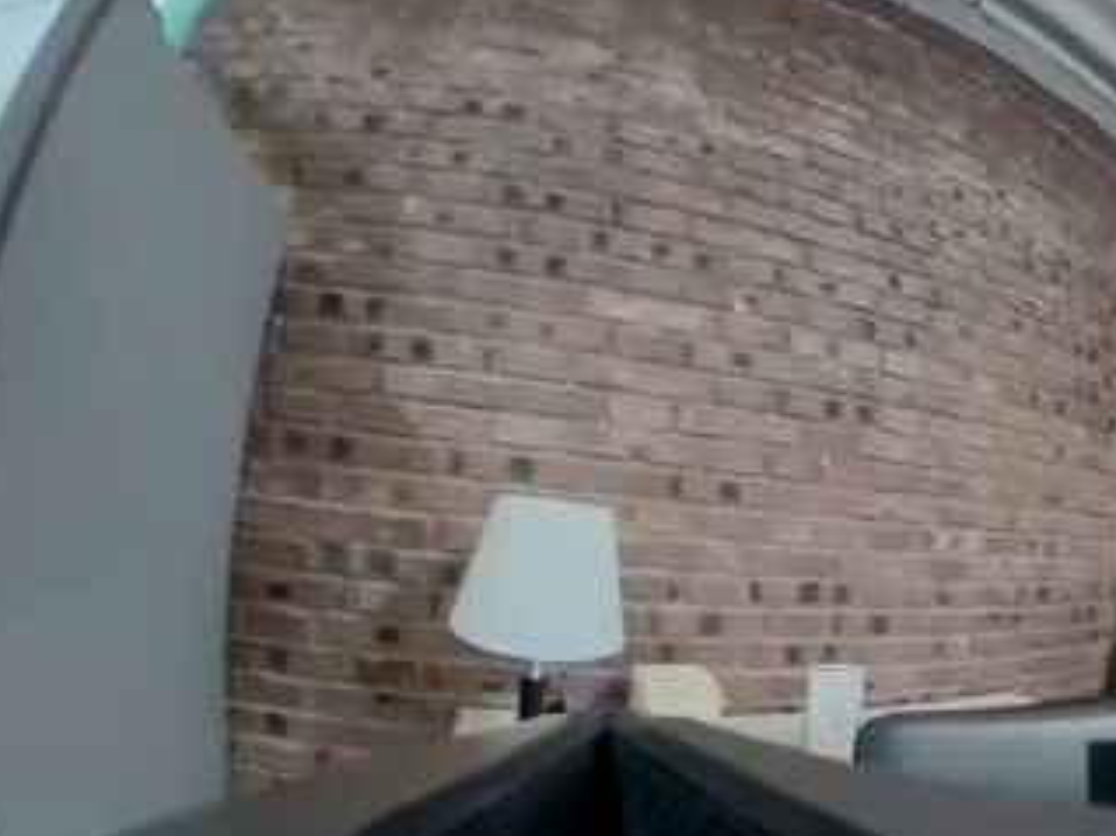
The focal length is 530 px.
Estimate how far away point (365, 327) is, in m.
0.790
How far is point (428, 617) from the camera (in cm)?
79.2
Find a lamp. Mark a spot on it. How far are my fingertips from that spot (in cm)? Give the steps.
Where the fingertips would meet: at (637, 707), depth ≈ 11.0 cm
Lamp: at (537, 582), depth ≈ 55.6 cm
Forward = object depth - fingertip depth = 55.6 - 11.0 = 44.6 cm
Right of the fingertips ≈ -7.7 cm
Down from the fingertips ≈ 7.3 cm
Total distance = √(forward² + right² + down²) = √(44.6² + (-7.7)² + 7.3²) = 45.8 cm
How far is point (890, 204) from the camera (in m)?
1.026
